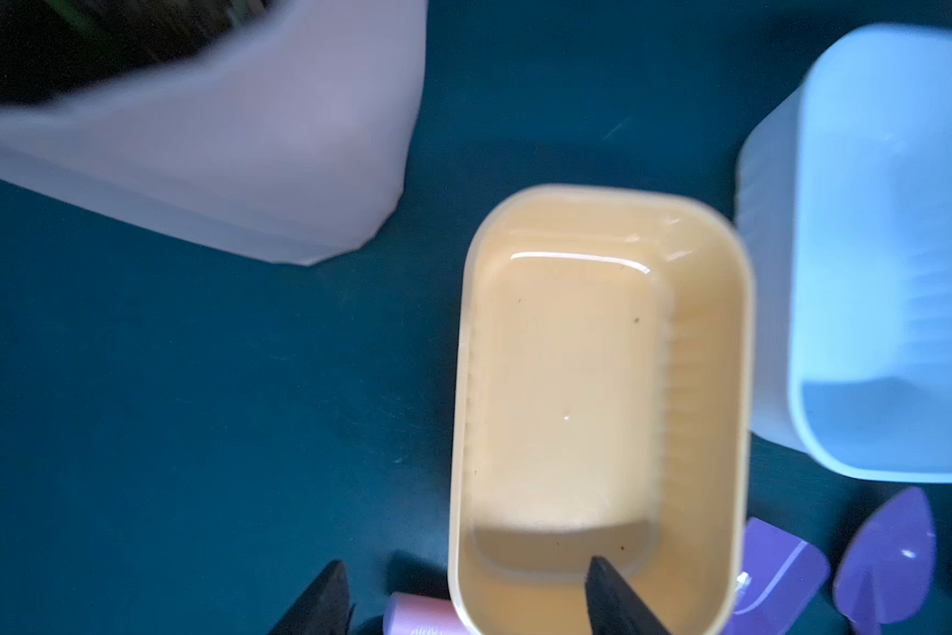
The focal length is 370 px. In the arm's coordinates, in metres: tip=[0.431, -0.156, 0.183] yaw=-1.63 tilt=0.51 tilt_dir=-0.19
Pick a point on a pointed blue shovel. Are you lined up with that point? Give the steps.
Pointed blue shovel: at (884, 578)
Where the gripper would land: (455, 454)
Error right in the picture ≈ 0.325 m
Error up in the picture ≈ -0.105 m
Picture right, in the arm's axes = (cos(yaw), sin(yaw)) = (cos(-1.63), sin(-1.63)) = (-0.059, -0.998)
Picture up, in the arm's axes = (-sin(yaw), cos(yaw)) = (0.998, -0.059)
Move = error right × picture right + error up × picture up = 0.325 × (-0.059, -0.998) + (-0.105) × (0.998, -0.059) = (-0.124, -0.318) m
New position = tip + move = (0.431, -0.156) + (-0.124, -0.318) = (0.307, -0.474) m
Distance to move = √((-0.124)² + (-0.318)²) = 0.341 m
Lined up (within 0.02 m)? 0.341 ≥ 0.02, so no
